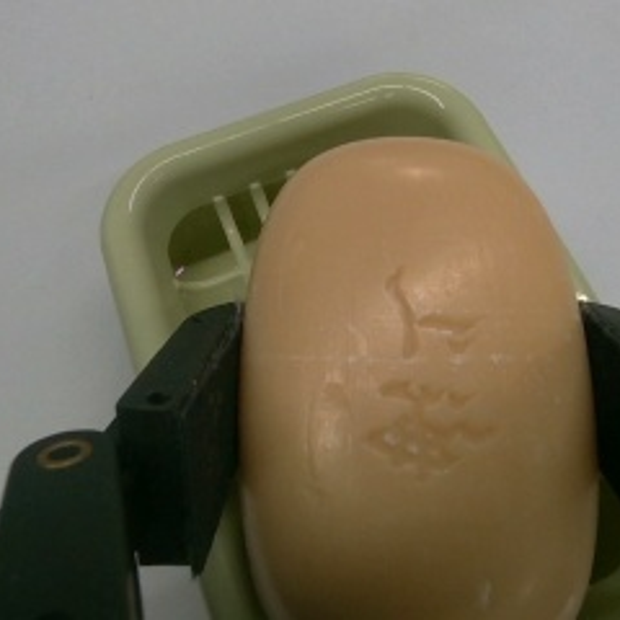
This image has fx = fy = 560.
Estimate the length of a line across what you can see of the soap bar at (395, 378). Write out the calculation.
Physical size ≈ 5.0 cm
Opposite edges: (244, 378), (587, 378)
Size in the image = 587 - 244 = 343 px
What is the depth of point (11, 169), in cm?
15.4
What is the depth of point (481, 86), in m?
0.163
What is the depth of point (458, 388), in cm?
7.3
